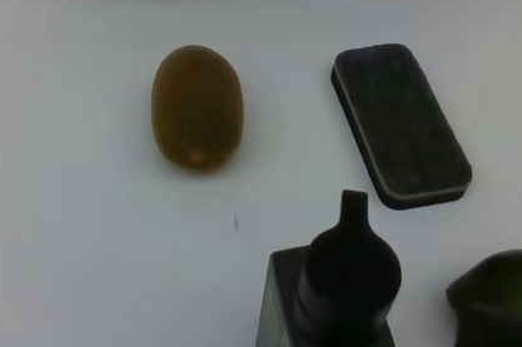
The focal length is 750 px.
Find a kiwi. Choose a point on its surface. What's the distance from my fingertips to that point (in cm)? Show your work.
Where the fingertips would meet: pixel (208, 330), depth: about 12.4 cm
Kiwi: pixel (196, 105), depth: about 42.6 cm
Ahead = object depth - fingertip depth = 42.6 - 12.4 = 30.2 cm
Right of the fingertips: about 0.2 cm
Down from the fingertips: about -5.3 cm
Straight-line distance = sqrt(ahead^2 + right^2 + down^2) = sqrt(30.2^2 + 0.2^2 + (-5.3)^2) = 30.7 cm
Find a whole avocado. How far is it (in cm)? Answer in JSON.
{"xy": [516, 285], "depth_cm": 35.2}
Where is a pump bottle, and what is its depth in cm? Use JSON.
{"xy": [336, 335], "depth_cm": 26.7}
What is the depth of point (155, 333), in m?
0.387
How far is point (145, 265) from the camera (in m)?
0.409
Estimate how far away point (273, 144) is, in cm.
45.3
